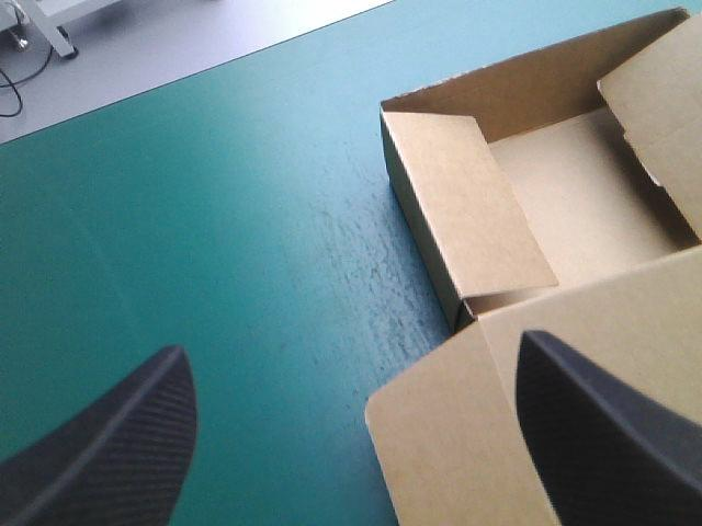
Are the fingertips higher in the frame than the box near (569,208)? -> no
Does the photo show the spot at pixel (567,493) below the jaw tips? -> yes
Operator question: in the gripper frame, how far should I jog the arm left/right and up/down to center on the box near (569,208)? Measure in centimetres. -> 21 centimeters to the right, 8 centimeters down
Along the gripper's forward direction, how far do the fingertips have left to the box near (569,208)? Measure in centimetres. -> 38 centimeters
